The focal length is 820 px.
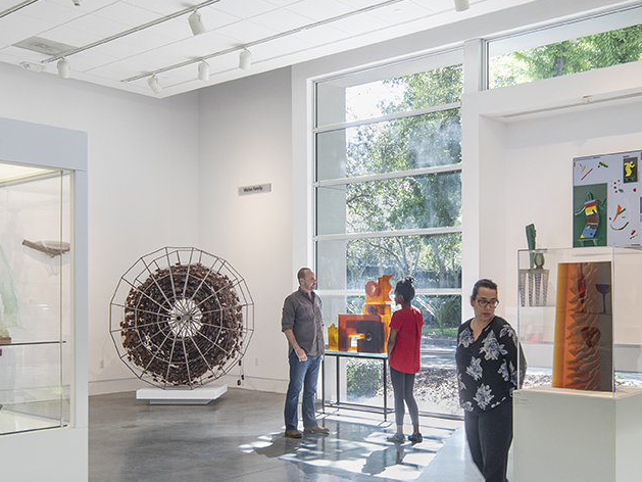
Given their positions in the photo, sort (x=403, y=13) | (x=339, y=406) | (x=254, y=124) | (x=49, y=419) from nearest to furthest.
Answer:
1. (x=49, y=419)
2. (x=403, y=13)
3. (x=339, y=406)
4. (x=254, y=124)

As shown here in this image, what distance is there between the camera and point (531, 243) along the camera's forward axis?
319 inches

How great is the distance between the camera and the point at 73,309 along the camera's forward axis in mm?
4778

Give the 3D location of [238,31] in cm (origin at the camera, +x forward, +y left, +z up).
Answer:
(918, 88, 229)

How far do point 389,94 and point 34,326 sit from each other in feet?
22.0

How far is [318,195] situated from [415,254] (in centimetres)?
192

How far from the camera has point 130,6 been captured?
8498 mm

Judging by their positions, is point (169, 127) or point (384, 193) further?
point (169, 127)

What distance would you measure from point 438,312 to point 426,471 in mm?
3438

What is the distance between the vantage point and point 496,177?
28.6 ft

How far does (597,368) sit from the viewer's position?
391cm

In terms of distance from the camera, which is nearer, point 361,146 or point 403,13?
point 403,13

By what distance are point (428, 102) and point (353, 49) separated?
1.19 metres

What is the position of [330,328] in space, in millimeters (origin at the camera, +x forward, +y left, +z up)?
(9484, -123, -1012)

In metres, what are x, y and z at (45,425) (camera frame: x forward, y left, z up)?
(4.63, 1.49, -1.01)

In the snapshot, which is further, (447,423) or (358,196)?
(358,196)

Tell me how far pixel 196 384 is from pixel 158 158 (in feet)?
12.0

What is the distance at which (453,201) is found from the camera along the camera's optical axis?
31.5 ft

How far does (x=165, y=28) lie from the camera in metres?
9.14

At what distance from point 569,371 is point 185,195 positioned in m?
9.80

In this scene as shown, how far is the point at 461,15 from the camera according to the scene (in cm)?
818

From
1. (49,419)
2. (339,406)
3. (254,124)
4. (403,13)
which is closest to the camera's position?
(49,419)

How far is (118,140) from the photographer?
1237 cm
